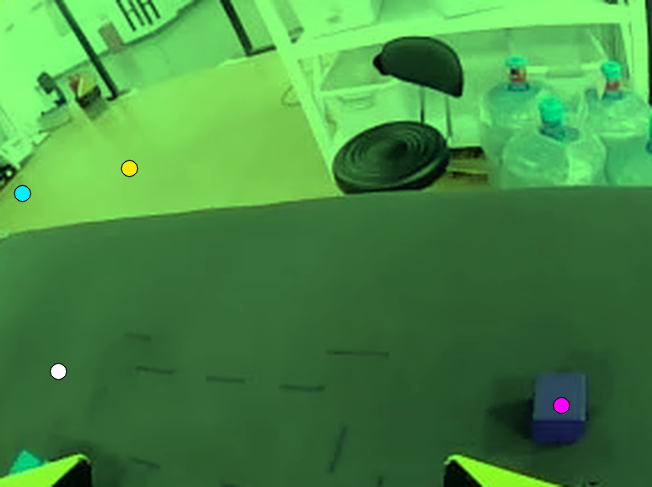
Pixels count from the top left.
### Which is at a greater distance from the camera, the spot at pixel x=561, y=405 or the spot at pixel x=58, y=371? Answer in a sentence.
I'd go with the spot at pixel x=58, y=371.

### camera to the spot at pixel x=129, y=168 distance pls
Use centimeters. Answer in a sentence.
The depth is 271.8 centimetres.

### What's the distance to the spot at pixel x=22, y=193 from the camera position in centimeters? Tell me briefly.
Depth: 327.5 centimetres.

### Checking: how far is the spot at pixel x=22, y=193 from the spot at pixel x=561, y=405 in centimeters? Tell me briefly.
About 398.0 centimetres.

